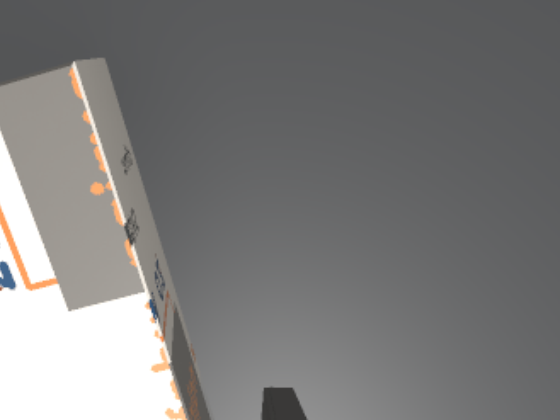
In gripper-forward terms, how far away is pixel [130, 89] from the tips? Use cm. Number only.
8
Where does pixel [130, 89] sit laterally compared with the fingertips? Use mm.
15 right
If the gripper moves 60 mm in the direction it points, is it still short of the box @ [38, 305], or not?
no
